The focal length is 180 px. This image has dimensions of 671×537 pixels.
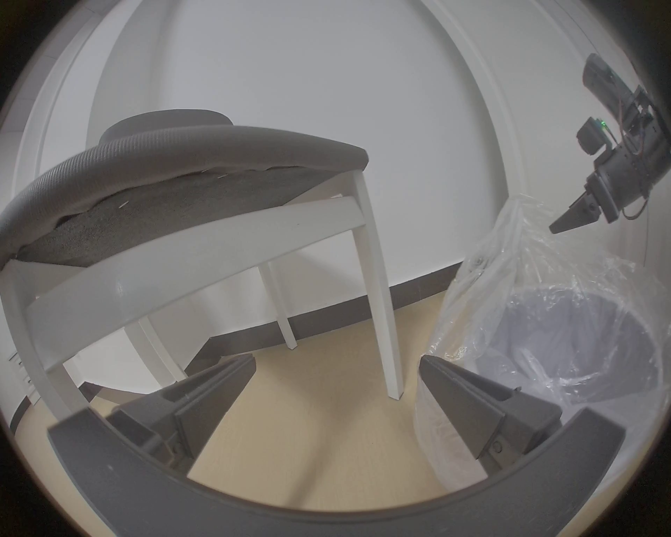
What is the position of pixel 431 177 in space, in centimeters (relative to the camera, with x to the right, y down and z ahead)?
(32.9, -31.3, 53.8)

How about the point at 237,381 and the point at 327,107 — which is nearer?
the point at 237,381

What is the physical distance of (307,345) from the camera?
1.848ft

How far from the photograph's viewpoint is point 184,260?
8.7 cm

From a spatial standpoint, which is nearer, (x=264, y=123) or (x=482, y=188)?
(x=264, y=123)

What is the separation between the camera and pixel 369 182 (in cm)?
52.2

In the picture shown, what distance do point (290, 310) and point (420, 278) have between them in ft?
1.548

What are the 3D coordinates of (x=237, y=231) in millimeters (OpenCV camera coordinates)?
(-66, -25, 111)

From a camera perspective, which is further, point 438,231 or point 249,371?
point 438,231

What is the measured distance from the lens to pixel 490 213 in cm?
59.8

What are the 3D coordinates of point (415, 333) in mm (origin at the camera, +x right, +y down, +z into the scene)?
(231, 189, 487)

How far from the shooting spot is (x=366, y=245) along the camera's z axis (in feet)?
0.757

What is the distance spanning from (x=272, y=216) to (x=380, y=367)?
1.406 feet

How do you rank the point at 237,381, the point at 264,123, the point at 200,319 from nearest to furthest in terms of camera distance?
1. the point at 237,381
2. the point at 264,123
3. the point at 200,319

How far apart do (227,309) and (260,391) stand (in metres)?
0.296

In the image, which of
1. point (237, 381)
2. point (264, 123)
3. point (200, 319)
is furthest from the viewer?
point (200, 319)

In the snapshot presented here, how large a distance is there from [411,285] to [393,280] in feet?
0.239

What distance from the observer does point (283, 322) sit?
0.545m

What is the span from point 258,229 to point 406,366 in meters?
0.437

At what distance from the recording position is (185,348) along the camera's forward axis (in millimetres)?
431

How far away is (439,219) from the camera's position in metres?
0.578

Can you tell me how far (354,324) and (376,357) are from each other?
18.1cm

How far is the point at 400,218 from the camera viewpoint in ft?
1.839
